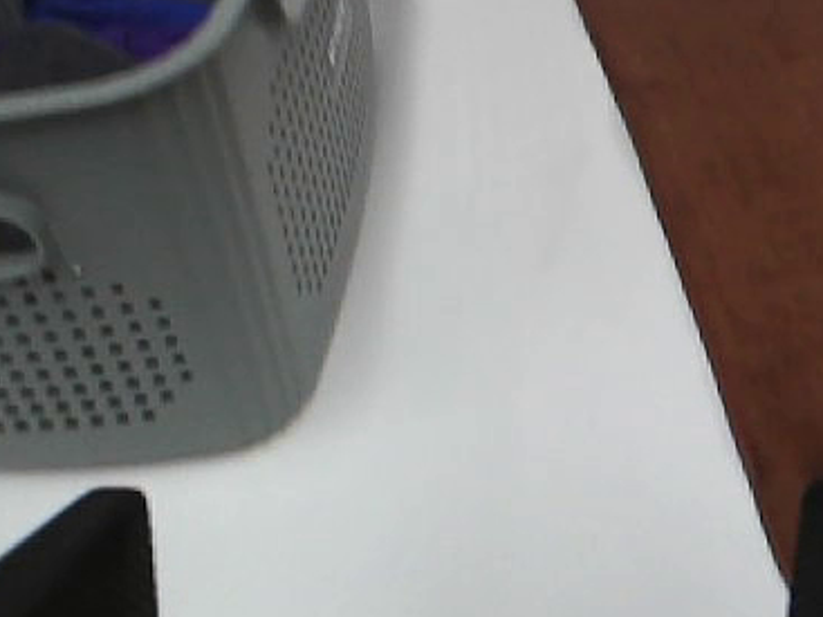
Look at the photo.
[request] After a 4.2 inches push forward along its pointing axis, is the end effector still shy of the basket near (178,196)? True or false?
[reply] true
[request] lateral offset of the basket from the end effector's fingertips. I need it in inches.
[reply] 3.7 inches to the left to line up with the basket.
